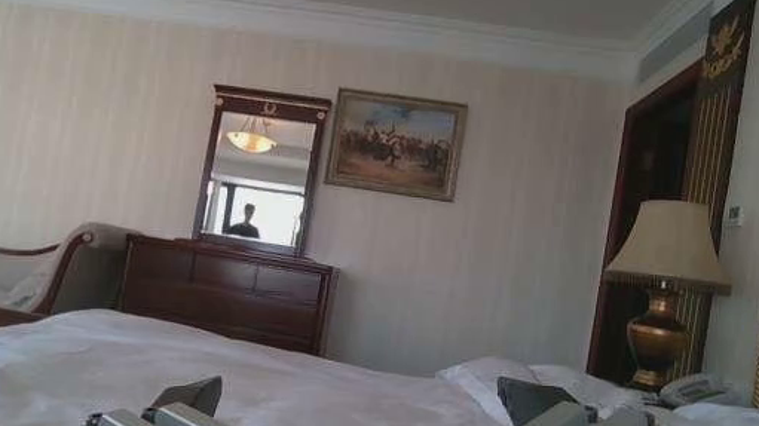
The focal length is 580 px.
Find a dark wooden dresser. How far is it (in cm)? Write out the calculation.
Position in the image: (242, 294)
Endpoints: (125, 273), (327, 310)
Size in the image = sqrt((327 - 125)**2 + (310 - 273)**2) = 205 px
True size ~ 112.8 cm
Depth = focal length * true size / size in the image = 580 * 112.8 / 205 = 319.1 cm
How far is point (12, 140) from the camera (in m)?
3.792
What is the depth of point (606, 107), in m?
3.493
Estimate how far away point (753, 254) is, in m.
2.043
